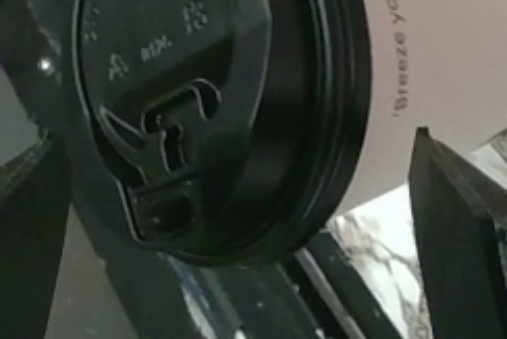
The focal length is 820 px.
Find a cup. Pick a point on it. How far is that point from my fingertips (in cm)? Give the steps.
Where the fingertips would meet: at (238, 160), depth ~ 14.9 cm
Cup: at (269, 36), depth ~ 14.7 cm
Ahead = object depth - fingertip depth = 14.7 - 14.9 = -0.2 cm
Right of the fingertips ~ 0.6 cm
Down from the fingertips ~ -2.2 cm
Straight-line distance = sqrt(ahead**2 + right**2 + down**2) = sqrt((-0.2)**2 + 0.6**2 + (-2.2)**2) = 2.3 cm
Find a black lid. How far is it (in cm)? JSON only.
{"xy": [221, 63], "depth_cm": 16.1}
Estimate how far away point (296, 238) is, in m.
0.161
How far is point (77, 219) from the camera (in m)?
0.473
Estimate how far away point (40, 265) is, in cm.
13.0
